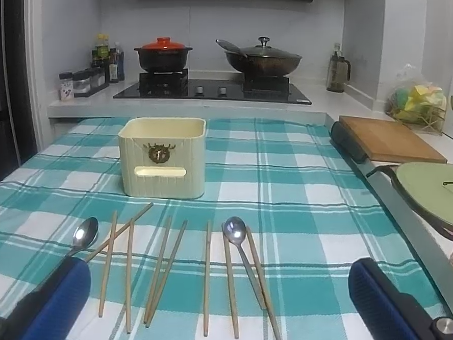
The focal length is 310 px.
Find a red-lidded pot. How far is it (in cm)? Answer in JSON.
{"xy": [165, 55], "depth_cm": 121.4}
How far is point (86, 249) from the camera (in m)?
0.446
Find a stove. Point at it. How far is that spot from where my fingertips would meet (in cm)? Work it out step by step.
Where the fingertips would meet: at (220, 252), depth ~ 12.9 cm
Stove: at (153, 85), depth ~ 126.4 cm
Forward = object depth - fingertip depth = 126.4 - 12.9 = 113.5 cm
Right of the fingertips ~ -26.9 cm
Down from the fingertips ~ -37.1 cm
Distance = sqrt(forward**2 + right**2 + down**2) = sqrt(113.5**2 + (-26.9)**2 + (-37.1)**2) = 122.4 cm
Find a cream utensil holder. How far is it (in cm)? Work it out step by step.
Pixel: (162, 152)
Opposite edges: (120, 158), (204, 158)
Size in pixels = 204 - 120 = 84 px
Actual size ~ 15.8 cm
Distance from the camera = focal length * actual size / size in pixels = 310 * 15.8 / 84 = 58.3 cm
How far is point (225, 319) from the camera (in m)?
0.341
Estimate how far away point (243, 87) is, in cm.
134.8
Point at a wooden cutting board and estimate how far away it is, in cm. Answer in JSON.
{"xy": [386, 141], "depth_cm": 70.5}
